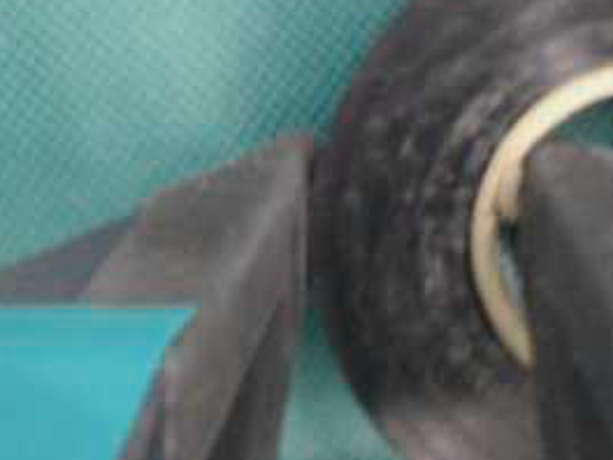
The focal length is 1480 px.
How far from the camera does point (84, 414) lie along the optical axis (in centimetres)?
8.0

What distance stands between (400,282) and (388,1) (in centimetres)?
3.5

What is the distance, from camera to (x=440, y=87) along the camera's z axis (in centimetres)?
14.1

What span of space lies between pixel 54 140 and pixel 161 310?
0.08 metres

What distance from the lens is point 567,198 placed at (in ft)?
0.41

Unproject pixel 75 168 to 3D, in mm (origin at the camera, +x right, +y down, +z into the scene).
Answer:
(-26, -7, 169)

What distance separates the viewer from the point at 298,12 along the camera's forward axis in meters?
0.16

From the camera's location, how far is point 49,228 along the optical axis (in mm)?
170

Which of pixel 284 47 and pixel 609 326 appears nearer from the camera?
pixel 609 326

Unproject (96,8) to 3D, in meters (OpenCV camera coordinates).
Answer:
(-0.023, -0.025, 0.165)

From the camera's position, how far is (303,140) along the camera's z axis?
0.15 meters

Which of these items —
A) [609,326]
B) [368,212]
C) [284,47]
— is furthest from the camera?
[284,47]

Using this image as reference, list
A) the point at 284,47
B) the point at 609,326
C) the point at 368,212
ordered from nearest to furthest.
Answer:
the point at 609,326, the point at 368,212, the point at 284,47

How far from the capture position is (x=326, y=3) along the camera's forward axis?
163 millimetres

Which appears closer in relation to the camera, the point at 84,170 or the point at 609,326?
the point at 609,326

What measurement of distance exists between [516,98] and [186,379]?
6.1 cm

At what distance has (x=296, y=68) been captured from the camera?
16.5 centimetres

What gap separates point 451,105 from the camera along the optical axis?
0.462 ft

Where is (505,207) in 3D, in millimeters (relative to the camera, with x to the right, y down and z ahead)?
(19, -2, 144)

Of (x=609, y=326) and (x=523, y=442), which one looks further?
(x=523, y=442)

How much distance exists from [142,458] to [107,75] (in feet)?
0.30
